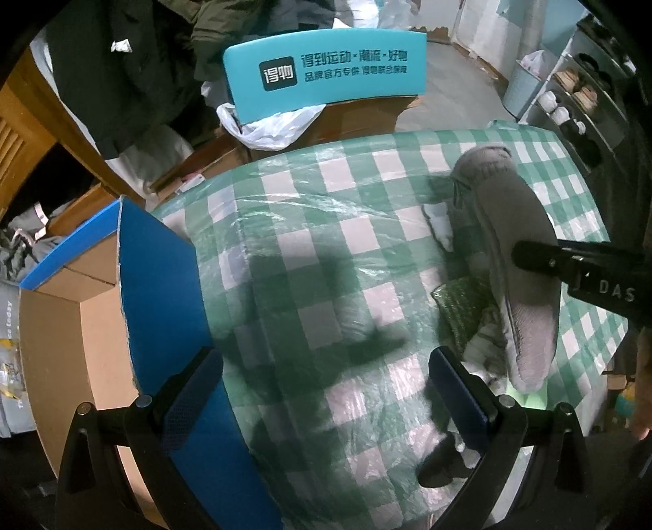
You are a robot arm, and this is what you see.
please estimate depth for the point at 437,178
[m] Answer in JSON.
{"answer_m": 0.250}

Guess how far the point at 301,153 is from the lens. [m] Answer in JSON.
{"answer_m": 0.242}

Is the point at 252,229 out past 0.4 m from the camera? Answer in JSON.
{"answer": false}

What's the camera depth reading for the point at 296,347 (m)? Answer in JSON.
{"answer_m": 0.201}

How far away does the point at 468,108 sit from the point where this was shot (m)? Answer in JSON.
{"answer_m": 0.786}

Which is nearer to us in this shot, the point at 512,125 or the point at 370,449? Answer in JSON.
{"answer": "point at 370,449"}

Measure how far the point at 437,178 and the point at 370,449 are from each other. [m] Answer in JSON.
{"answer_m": 0.288}

